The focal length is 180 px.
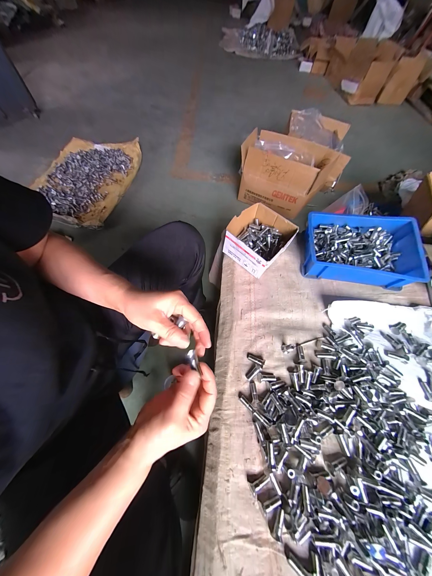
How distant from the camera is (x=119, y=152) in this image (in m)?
1.24

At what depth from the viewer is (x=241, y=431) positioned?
33.9 cm

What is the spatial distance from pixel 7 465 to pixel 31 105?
2.24 m

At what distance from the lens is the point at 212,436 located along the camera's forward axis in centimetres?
35.2

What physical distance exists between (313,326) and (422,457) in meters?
0.28

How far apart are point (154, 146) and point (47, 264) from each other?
1.50m

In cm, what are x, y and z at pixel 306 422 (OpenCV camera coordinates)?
(16.7, 24.7, 33.8)

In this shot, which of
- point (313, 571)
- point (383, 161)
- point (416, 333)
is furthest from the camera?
point (383, 161)

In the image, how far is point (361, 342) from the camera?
41.8 cm

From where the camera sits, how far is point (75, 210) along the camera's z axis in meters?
0.98

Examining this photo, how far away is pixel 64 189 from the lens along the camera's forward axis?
1071 mm

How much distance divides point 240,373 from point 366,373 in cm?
25.6

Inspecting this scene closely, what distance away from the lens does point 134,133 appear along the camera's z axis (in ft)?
4.61

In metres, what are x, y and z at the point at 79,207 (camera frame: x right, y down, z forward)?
(-0.740, -0.433, 0.994)

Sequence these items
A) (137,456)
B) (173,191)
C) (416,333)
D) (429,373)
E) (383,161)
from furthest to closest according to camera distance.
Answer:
(383,161)
(173,191)
(416,333)
(429,373)
(137,456)

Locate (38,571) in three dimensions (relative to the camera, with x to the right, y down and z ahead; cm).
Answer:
(-15.6, 24.9, 16.2)

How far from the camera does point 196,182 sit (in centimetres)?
119.7

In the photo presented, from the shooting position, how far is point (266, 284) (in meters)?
0.48

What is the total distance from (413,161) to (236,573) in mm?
2132

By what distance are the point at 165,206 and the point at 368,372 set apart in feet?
3.64

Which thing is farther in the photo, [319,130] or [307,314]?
[319,130]

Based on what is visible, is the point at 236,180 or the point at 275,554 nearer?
the point at 275,554

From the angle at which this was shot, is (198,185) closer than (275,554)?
No
